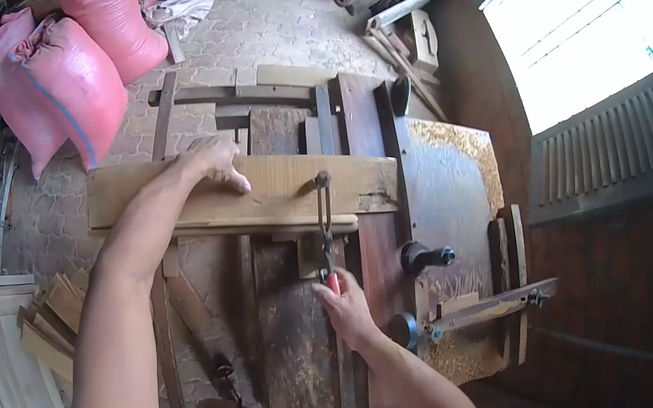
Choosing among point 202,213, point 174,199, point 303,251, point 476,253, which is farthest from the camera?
point 476,253

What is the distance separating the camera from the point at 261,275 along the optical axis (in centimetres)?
56.8

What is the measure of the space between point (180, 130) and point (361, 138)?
1098 millimetres

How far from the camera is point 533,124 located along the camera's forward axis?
3.735 feet

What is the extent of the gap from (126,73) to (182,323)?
1331mm

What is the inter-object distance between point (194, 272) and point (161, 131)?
2.709 ft

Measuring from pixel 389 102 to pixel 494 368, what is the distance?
81.9 cm

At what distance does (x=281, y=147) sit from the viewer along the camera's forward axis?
0.645m

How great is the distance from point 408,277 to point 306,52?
1.559 m

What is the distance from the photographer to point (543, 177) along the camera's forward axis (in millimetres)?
943

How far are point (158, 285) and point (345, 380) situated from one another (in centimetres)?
45.4

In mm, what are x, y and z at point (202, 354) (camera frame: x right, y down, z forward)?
(-571, 693, 1110)

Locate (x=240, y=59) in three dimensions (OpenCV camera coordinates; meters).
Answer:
(-0.503, -0.885, 1.524)

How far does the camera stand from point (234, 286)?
1.237 m

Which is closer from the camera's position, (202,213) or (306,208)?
(202,213)

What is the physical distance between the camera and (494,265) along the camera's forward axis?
2.386ft

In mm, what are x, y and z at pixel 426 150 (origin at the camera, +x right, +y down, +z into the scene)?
(273, -149, 749)

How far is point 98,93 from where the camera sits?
2.931 feet

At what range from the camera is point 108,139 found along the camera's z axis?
3.575 feet

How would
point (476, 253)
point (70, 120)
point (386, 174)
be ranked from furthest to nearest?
point (70, 120), point (476, 253), point (386, 174)

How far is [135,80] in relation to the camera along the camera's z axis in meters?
1.331

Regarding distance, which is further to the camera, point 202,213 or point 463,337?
point 463,337
